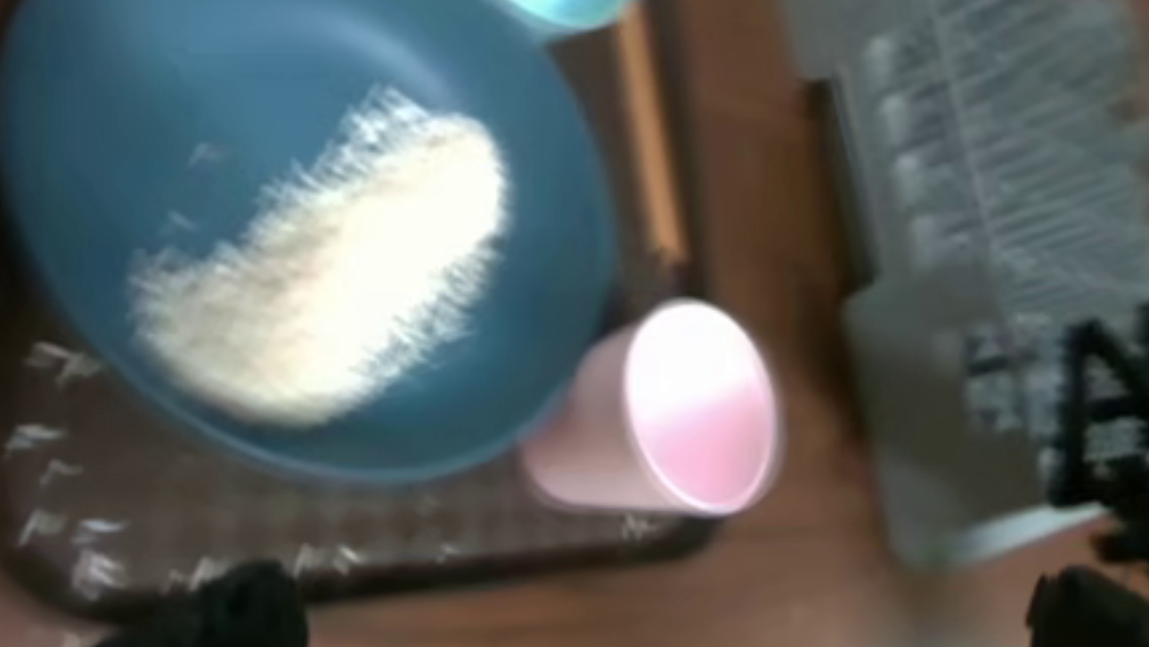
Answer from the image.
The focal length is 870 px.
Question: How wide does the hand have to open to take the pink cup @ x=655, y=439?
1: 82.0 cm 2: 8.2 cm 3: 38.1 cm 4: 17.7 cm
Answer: 2

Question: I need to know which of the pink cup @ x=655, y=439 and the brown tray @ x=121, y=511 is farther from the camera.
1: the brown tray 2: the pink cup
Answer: 2

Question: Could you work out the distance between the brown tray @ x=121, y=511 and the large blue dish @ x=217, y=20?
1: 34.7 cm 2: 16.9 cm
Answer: 2

